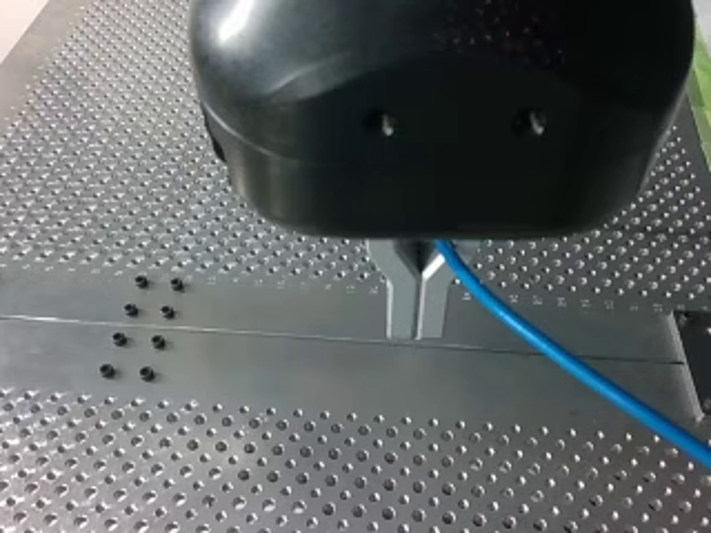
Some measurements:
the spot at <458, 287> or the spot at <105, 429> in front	spot at <105, 429>
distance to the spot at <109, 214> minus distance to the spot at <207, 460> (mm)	162
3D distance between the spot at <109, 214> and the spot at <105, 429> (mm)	229
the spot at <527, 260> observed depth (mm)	602
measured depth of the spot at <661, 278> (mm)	591
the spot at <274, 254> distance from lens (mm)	606
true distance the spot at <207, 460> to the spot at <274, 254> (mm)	200
